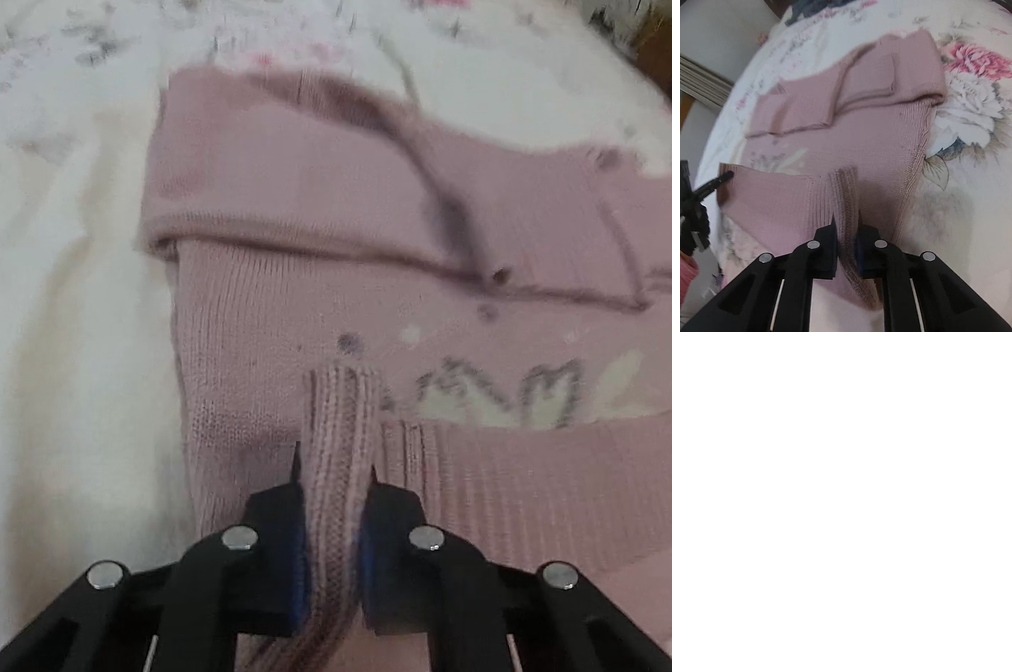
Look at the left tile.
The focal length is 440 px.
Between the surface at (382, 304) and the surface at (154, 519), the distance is 0.139m.
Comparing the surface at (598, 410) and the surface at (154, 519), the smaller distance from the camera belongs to the surface at (154, 519).
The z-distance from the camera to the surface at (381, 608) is 0.066m.
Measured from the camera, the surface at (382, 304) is 0.208m away.
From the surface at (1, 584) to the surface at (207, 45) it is 0.406m.
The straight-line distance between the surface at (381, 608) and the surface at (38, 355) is 0.157m.
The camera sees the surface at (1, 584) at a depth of 0.096m.
